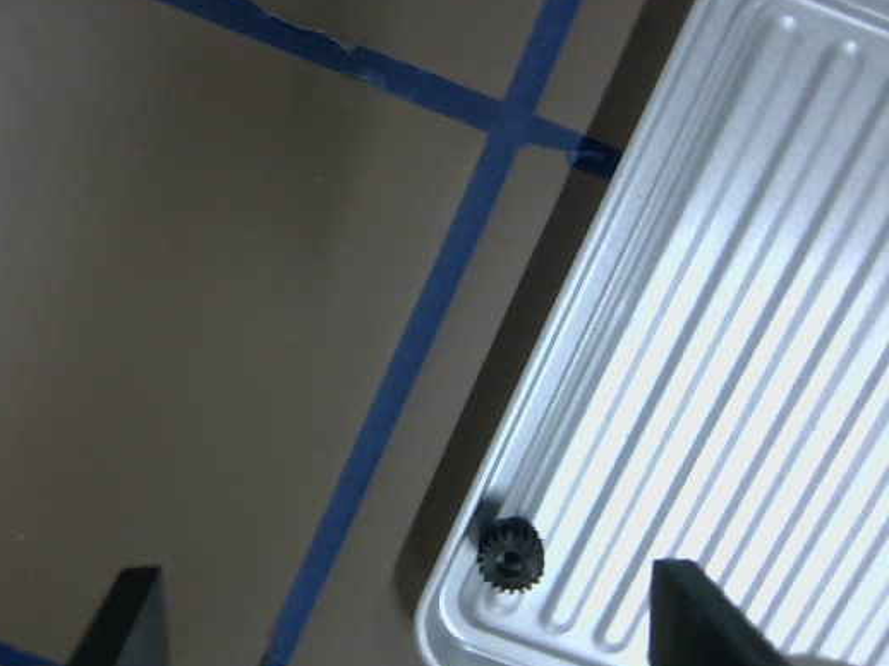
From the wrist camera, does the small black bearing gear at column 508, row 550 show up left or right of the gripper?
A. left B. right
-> B
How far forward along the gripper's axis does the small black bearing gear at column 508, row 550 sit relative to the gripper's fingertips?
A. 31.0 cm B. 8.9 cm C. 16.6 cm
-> B
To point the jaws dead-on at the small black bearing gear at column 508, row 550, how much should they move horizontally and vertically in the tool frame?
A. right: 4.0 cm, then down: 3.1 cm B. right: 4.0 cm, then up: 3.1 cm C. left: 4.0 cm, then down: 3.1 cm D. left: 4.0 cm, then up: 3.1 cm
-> A
